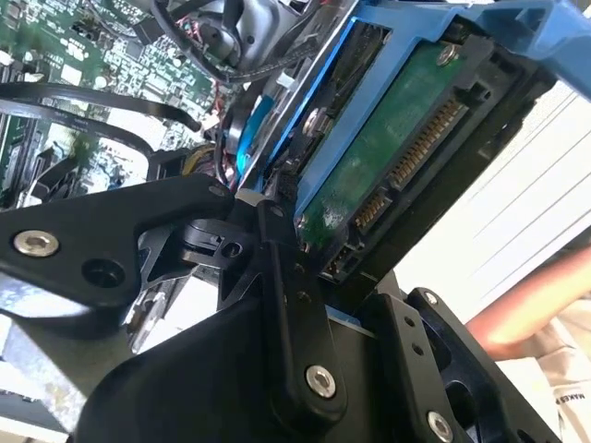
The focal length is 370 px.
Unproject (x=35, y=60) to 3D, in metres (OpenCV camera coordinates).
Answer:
(-0.200, -0.124, 0.280)

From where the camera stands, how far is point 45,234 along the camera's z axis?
0.065 metres

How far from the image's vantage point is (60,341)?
6.1 cm

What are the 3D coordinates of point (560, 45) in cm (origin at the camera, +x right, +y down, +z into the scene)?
(5.3, -3.5, 7.1)

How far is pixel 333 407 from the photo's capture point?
0.061 metres

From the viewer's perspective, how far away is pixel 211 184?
109 mm

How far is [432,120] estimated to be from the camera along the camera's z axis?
8.8 cm

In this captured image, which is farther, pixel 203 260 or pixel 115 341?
pixel 203 260

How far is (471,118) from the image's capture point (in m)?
0.083

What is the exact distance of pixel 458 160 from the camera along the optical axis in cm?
8.7

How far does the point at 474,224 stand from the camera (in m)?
0.391

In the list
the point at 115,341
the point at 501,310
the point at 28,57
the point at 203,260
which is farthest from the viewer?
the point at 501,310

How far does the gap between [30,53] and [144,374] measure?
318 mm

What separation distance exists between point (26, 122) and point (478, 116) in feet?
1.138

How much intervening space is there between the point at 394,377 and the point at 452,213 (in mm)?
339

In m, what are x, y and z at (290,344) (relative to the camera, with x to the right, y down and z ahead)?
(-0.001, 0.023, 0.068)

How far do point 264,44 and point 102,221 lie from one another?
0.260m

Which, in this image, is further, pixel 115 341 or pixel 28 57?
pixel 28 57

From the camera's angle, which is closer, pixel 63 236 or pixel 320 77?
pixel 63 236

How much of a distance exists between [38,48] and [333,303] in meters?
0.312

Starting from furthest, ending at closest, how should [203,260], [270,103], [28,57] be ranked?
1. [28,57]
2. [270,103]
3. [203,260]

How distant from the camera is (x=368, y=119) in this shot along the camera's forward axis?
0.386 ft

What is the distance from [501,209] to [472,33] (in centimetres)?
34.2
